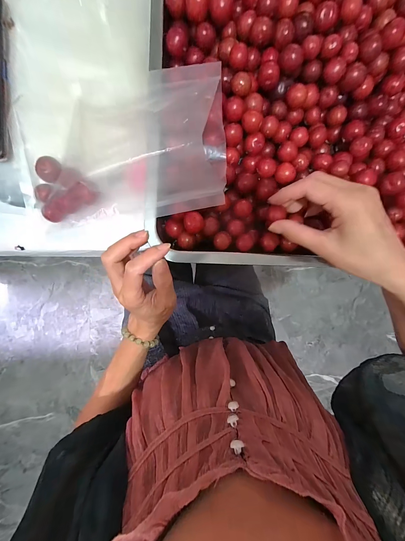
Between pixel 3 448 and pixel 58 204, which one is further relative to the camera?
pixel 3 448

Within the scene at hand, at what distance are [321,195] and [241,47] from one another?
182mm

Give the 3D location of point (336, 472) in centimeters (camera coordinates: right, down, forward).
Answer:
(10.5, 15.8, 18.3)

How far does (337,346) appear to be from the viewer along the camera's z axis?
1.238m

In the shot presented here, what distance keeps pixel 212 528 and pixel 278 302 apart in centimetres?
111.6

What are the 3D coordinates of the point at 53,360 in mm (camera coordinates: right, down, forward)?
(-677, 410, 1061)

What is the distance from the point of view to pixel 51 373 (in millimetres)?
1066

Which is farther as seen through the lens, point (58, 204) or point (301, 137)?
point (301, 137)

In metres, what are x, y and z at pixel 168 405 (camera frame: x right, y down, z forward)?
(-0.036, 0.141, 0.244)

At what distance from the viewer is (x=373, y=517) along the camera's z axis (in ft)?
0.527

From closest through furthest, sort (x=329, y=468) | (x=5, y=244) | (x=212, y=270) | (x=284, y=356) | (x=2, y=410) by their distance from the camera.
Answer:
(x=329, y=468) < (x=5, y=244) < (x=284, y=356) < (x=212, y=270) < (x=2, y=410)

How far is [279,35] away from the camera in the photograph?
248mm

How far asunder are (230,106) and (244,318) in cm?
41.5

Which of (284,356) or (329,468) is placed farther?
(284,356)

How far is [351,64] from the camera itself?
10.21 inches

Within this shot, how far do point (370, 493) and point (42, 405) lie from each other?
1317 millimetres

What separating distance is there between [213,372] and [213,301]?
10.62 inches

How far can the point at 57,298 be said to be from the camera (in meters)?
1.048

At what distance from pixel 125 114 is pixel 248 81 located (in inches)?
5.35

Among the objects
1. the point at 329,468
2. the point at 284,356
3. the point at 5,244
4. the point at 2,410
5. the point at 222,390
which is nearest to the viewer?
the point at 329,468

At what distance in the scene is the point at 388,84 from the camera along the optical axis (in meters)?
0.289

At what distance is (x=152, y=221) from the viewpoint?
0.847 ft

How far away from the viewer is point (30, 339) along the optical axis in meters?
1.033
